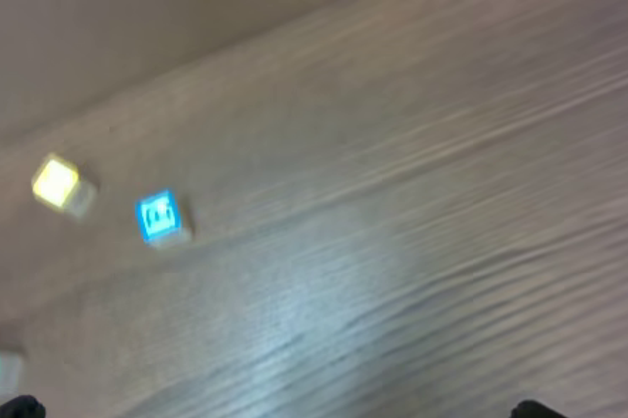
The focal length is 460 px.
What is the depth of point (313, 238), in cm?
35.4
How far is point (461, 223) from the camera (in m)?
0.342
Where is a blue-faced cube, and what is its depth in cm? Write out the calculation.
Position in the image: (164, 228)
Edges: (151, 197), (169, 243)
Size in pixels = √((169 − 151)² + (243 − 197)²) = 49 px
Real size ≈ 3.7 cm
Depth = focal length × real size ÷ size in pixels = 460 × 3.7 ÷ 49 = 34.7 cm
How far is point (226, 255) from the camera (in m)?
0.360
